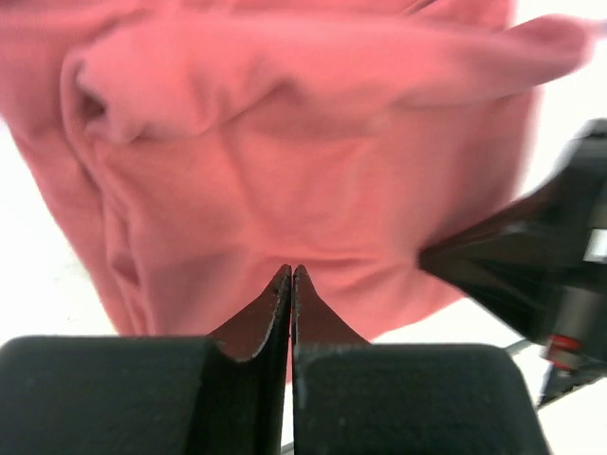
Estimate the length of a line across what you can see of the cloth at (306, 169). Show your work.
True size: about 26.3 cm
Edges: (31, 169), (518, 169)
Size in the image = 518 - 31 = 487 px
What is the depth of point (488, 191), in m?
0.238
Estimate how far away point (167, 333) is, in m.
0.184
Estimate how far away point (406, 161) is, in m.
0.205
